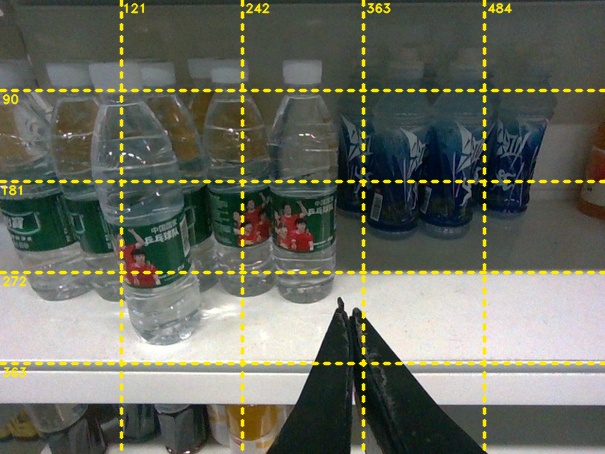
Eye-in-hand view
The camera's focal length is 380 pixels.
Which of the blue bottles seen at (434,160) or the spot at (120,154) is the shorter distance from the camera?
In the comparison between the blue bottles seen at (434,160) and the spot at (120,154), the closer to the camera is the spot at (120,154).
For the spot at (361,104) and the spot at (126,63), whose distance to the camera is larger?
Seen from the camera, of the spot at (361,104) and the spot at (126,63) the further one is the spot at (361,104).
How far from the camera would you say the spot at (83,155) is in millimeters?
In this image, the depth of the spot at (83,155) is roughly 317 mm.
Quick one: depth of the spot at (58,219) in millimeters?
The estimated depth of the spot at (58,219) from the camera is 353 mm.
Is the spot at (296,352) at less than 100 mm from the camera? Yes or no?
no
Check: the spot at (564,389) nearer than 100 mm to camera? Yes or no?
no
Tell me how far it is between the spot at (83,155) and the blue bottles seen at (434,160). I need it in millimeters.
The distance from the spot at (83,155) to the blue bottles seen at (434,160) is 377 mm.
